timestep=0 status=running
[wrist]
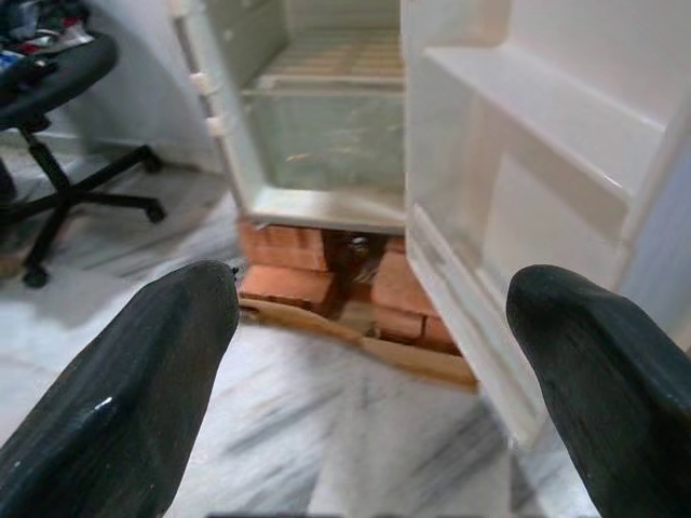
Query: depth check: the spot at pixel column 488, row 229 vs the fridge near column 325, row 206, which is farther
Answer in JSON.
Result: {"estimate": "fridge near column 325, row 206"}
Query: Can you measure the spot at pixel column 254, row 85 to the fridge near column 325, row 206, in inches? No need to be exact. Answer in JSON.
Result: {"estimate_in": 10}
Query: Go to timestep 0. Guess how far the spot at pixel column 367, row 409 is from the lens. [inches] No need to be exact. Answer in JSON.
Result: {"estimate_in": 33}
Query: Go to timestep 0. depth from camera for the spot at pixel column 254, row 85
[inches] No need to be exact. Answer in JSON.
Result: {"estimate_in": 32}
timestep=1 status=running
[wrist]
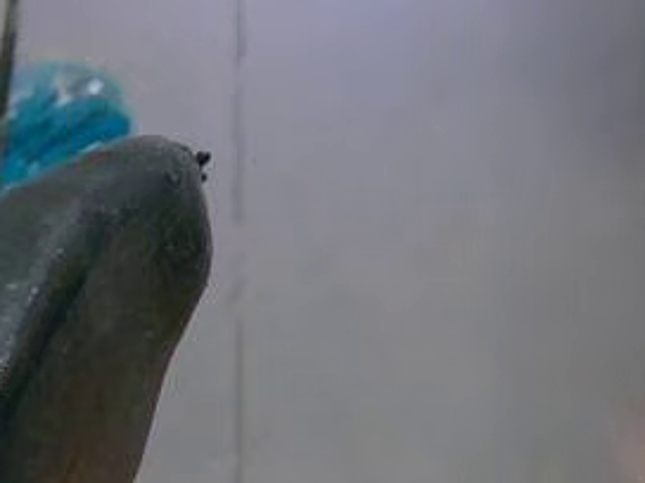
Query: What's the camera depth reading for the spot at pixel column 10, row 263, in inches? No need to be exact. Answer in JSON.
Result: {"estimate_in": 3}
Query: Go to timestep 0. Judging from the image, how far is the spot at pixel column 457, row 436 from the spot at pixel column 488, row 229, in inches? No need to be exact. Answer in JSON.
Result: {"estimate_in": 17}
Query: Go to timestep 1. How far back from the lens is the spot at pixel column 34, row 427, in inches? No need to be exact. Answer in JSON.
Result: {"estimate_in": 3}
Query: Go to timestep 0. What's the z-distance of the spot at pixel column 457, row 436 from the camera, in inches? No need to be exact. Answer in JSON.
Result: {"estimate_in": 31}
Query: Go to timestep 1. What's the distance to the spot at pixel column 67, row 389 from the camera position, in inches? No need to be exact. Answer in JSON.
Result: {"estimate_in": 3}
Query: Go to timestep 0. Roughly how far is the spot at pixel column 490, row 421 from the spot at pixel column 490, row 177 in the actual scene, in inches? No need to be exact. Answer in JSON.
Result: {"estimate_in": 20}
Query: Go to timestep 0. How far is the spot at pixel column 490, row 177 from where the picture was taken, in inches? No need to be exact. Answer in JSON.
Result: {"estimate_in": 20}
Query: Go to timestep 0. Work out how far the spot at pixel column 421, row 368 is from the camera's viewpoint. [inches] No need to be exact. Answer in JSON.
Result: {"estimate_in": 34}
